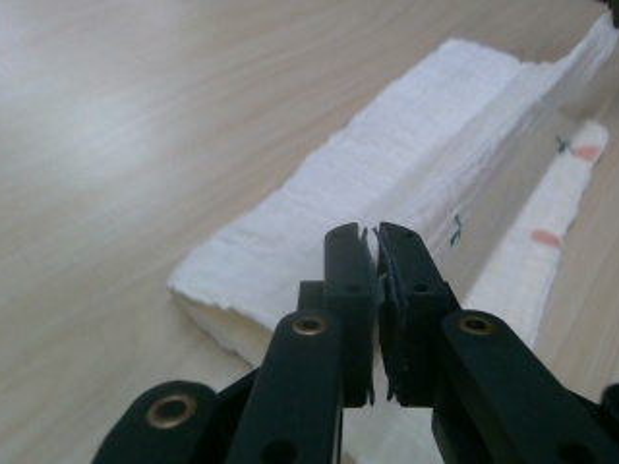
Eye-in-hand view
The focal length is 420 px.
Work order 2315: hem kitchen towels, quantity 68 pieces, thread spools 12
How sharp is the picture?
Somewhat soft and blurry
Find the depth of the cloth seen at (x=422, y=124).
Close to 26.8 cm.
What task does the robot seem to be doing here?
Folding or unfolding a cloth
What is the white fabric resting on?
The white fabric is on a light wood-grain surface.
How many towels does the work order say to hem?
68 pieces
